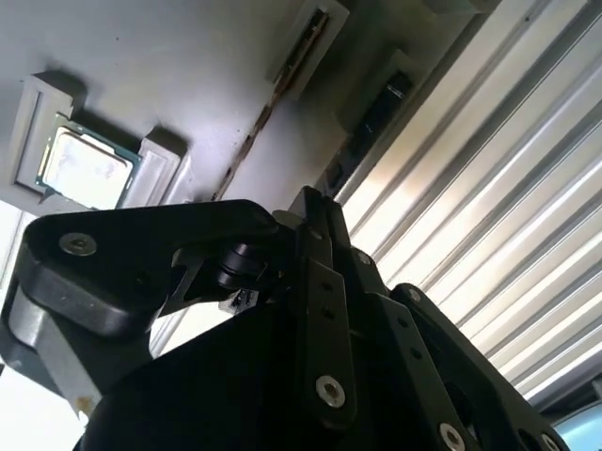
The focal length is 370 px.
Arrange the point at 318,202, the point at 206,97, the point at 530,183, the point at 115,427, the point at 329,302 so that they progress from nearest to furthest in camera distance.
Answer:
the point at 115,427, the point at 329,302, the point at 318,202, the point at 206,97, the point at 530,183

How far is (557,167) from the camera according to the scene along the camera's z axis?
18.9cm

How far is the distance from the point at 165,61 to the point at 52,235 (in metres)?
0.106

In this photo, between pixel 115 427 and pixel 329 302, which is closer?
pixel 115 427

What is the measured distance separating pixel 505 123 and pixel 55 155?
0.675ft

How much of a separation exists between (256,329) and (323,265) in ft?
0.087

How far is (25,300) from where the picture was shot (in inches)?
2.65

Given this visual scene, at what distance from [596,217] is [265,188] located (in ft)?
0.602

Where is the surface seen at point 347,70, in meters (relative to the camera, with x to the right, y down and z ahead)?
(0.020, -0.066, 0.158)

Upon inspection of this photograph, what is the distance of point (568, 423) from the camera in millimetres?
255

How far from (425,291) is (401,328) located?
0.150 meters

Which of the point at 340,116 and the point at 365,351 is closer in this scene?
the point at 365,351

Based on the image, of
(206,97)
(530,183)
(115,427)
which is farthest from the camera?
(530,183)

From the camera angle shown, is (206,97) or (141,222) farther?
(206,97)

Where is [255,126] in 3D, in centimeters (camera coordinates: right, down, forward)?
(-2.0, -4.4, 16.5)

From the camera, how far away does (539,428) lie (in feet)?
0.263

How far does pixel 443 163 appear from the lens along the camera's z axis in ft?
0.612

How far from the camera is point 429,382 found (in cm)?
7.4

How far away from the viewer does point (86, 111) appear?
161 millimetres

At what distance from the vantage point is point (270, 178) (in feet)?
0.584

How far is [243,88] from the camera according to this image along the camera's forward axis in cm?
15.8

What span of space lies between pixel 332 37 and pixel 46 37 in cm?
11.4

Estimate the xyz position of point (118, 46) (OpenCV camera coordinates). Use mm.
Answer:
(-73, -72, 149)
